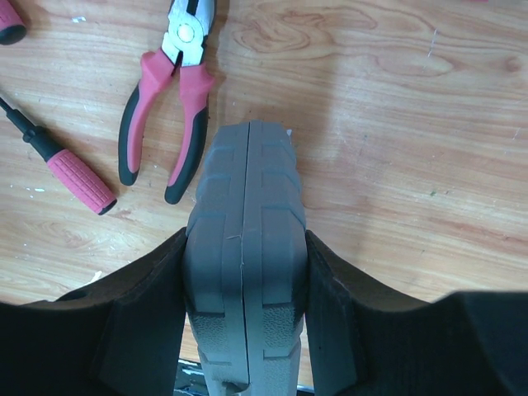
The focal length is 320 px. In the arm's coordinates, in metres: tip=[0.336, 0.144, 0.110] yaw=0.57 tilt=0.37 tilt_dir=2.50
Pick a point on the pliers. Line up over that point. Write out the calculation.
Pliers: pixel (191, 16)
Where the gripper would land: (247, 238)
Offset right in the image ≈ -0.043 m
Offset up in the image ≈ 0.090 m
Image right, in the arm's axes = (cos(yaw), sin(yaw)) = (cos(0.57), sin(0.57)) = (0.842, 0.540)
Image up, in the arm's axes = (-sin(yaw), cos(yaw)) = (-0.540, 0.842)
Move = offset right × image right + offset up × image up = -0.043 × (0.842, 0.540) + 0.090 × (-0.540, 0.842) = (-0.085, 0.053) m
Goal = tip + move = (0.336, 0.144) + (-0.085, 0.053) = (0.251, 0.197) m
Distance to move = √((-0.085)² + 0.053²) = 0.100 m
Lined up before moving (within 0.02 m)? 0.100 ≥ 0.02, so no
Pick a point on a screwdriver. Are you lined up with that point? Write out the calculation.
Screwdriver: pixel (79, 179)
Where the gripper would land: (247, 238)
Offset right in the image ≈ -0.143 m
Offset up in the image ≈ -0.018 m, ignoring height (the point only appears above the landing spot because of the viewpoint)
Image right, in the arm's axes = (cos(yaw), sin(yaw)) = (cos(0.57), sin(0.57)) = (0.842, 0.540)
Image up, in the arm's axes = (-sin(yaw), cos(yaw)) = (-0.540, 0.842)
Move = offset right × image right + offset up × image up = -0.143 × (0.842, 0.540) + (-0.018) × (-0.540, 0.842) = (-0.111, -0.092) m
Goal = tip + move = (0.336, 0.144) + (-0.111, -0.092) = (0.225, 0.052) m
Distance to move = √((-0.111)² + (-0.092)²) = 0.144 m
Lined up (within 0.02 m)? 0.144 ≥ 0.02, so no
